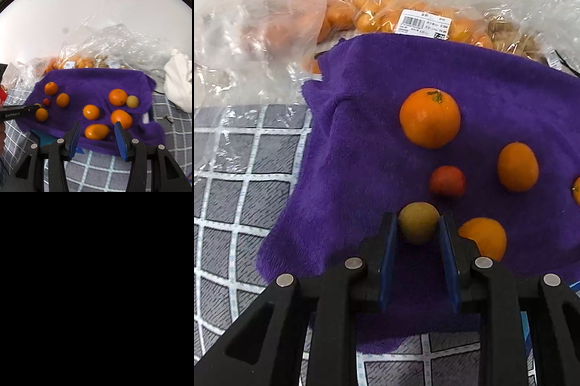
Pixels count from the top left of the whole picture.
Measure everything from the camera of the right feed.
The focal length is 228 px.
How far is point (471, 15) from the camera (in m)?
0.24
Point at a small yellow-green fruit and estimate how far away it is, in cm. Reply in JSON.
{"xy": [419, 222], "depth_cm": 11.7}
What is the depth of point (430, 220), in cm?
11.8
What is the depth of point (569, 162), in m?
0.19
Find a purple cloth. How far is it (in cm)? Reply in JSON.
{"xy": [495, 83], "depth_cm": 21.4}
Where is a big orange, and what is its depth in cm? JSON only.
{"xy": [430, 117], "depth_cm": 14.4}
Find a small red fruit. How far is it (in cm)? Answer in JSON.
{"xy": [448, 182], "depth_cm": 13.9}
